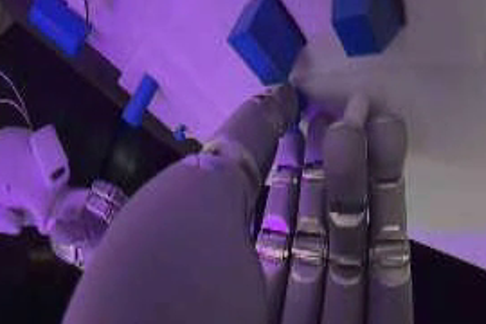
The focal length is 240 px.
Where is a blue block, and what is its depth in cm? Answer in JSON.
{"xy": [265, 36], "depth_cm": 6.8}
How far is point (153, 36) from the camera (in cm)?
14.4
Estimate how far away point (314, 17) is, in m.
0.065
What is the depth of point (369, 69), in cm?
6.9
